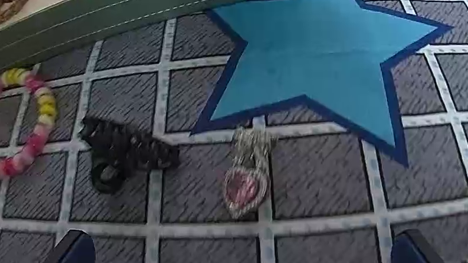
Q: Does the sparkly charm at (246, 177) have a width larger than 3 centimetres?
A: no
